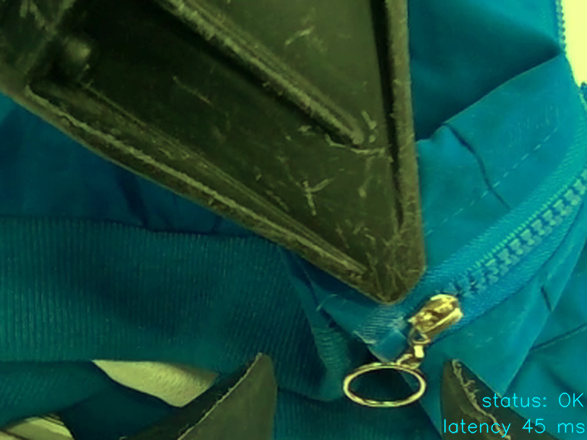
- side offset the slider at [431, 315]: right 0.7 inches
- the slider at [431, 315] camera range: 5.3 inches
